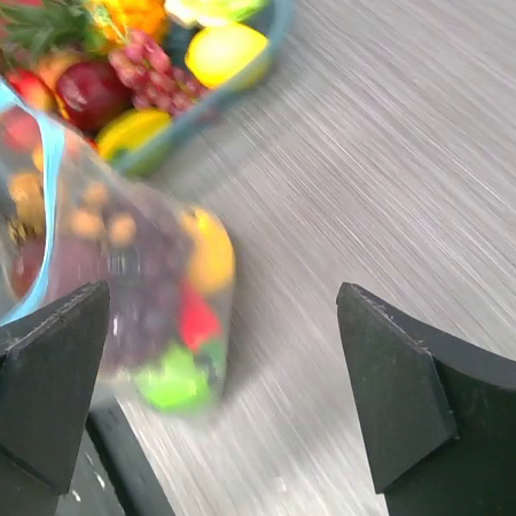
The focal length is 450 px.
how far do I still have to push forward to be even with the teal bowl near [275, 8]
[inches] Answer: The teal bowl near [275, 8]: 15.0 inches.
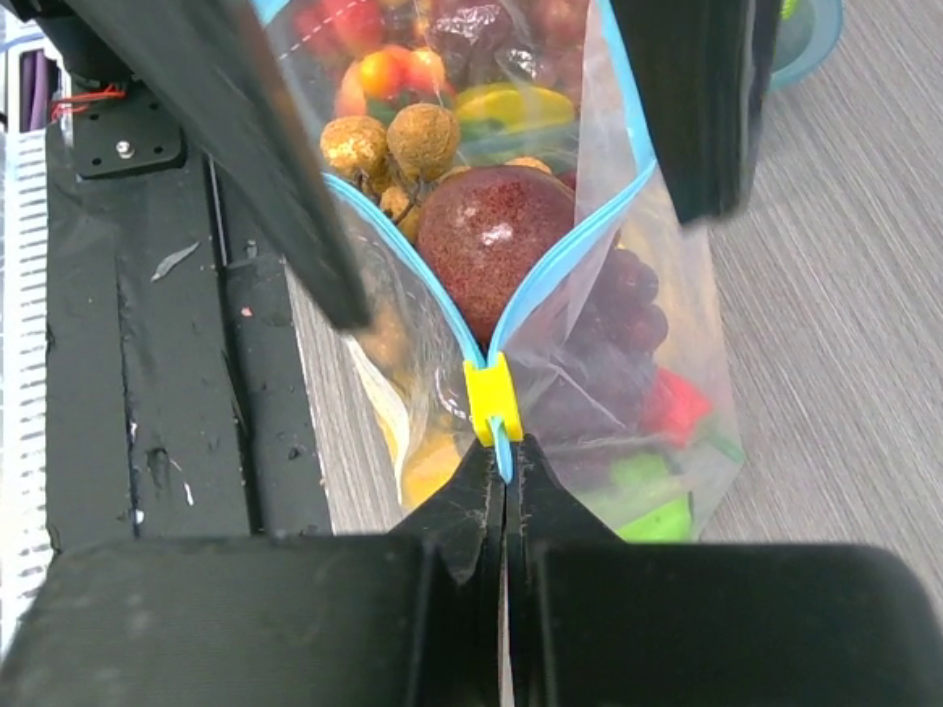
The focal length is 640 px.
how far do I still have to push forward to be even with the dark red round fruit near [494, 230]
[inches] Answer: The dark red round fruit near [494, 230]: 2.9 inches.
